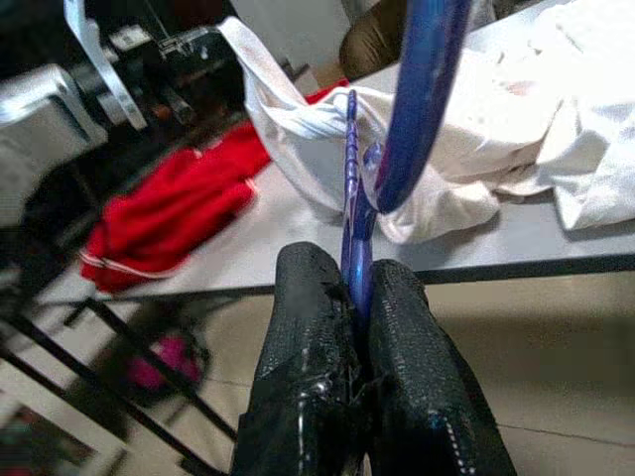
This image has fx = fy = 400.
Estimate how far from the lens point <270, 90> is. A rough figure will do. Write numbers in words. Thirty-one centimetres.
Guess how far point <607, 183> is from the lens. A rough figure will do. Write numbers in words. Twenty-two centimetres.
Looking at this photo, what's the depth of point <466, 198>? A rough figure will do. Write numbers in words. Twenty-eight centimetres.
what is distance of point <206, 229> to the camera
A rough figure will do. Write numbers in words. Sixty centimetres.
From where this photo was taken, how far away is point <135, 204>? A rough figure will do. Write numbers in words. Sixty centimetres.
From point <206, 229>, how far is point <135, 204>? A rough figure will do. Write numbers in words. Eleven centimetres.
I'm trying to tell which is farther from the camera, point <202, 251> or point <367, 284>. Point <202, 251>.
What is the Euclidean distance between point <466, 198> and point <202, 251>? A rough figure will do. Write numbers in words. Forty-one centimetres.
